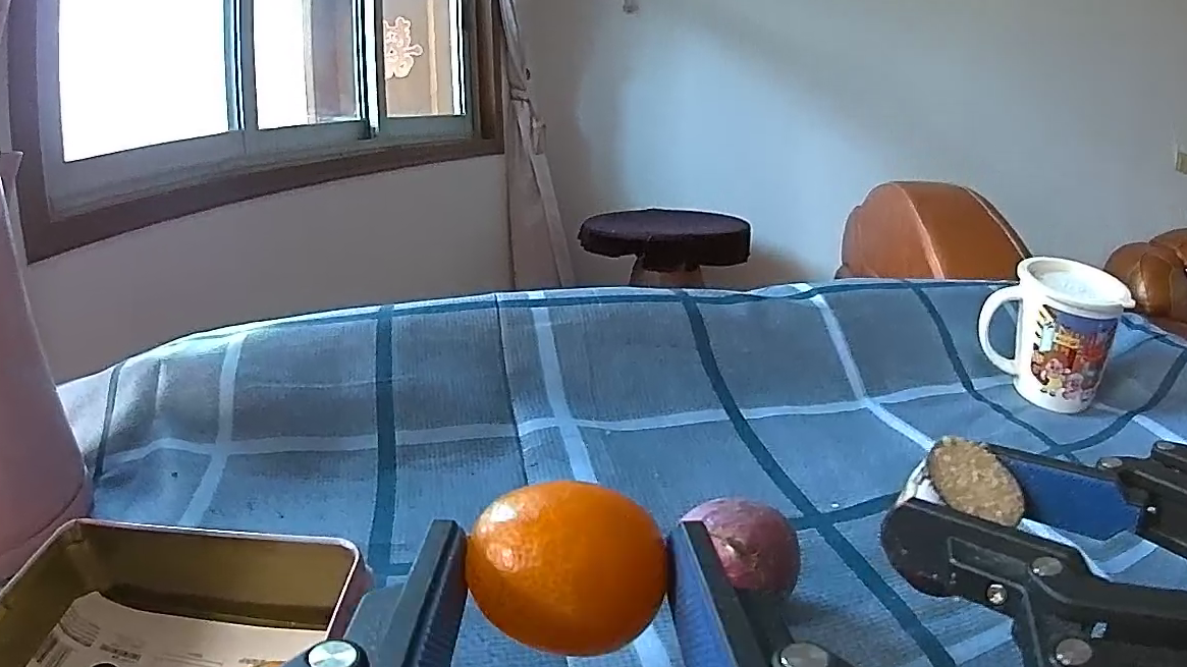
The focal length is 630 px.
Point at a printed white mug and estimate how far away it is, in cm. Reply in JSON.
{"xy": [1073, 306], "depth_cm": 32.4}
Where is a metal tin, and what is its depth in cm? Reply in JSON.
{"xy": [184, 572], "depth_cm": 21.0}
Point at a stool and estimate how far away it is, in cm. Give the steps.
Pixel: (670, 245)
Endpoints: (579, 245), (749, 250)
Size in pixels = √((749 − 579)² + (250 − 245)²) = 170 px
Real size ≈ 58.9 cm
Distance = focal length × real size / size in pixels = 630 × 58.9 / 170 = 218.3 cm
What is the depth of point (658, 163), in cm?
249.4
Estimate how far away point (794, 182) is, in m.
2.335
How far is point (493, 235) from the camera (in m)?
2.391
